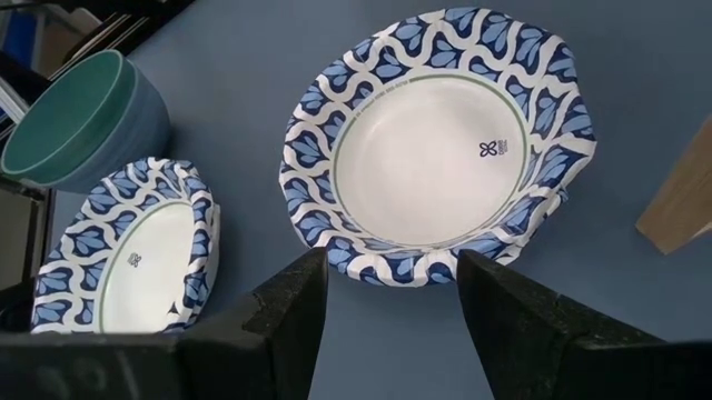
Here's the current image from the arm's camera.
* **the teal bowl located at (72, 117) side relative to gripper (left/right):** left
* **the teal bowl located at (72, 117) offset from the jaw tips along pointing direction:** 11.9 inches
